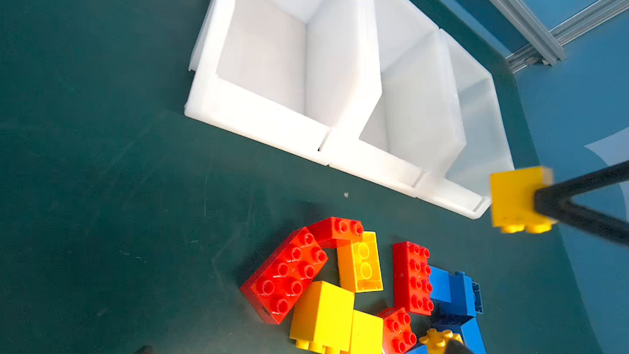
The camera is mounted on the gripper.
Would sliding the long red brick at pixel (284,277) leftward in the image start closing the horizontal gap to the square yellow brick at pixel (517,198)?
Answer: no
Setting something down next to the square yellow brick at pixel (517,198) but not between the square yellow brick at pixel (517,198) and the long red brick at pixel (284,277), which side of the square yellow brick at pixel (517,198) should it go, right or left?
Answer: right
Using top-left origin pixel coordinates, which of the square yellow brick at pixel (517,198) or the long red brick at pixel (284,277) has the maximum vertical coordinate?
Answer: the long red brick
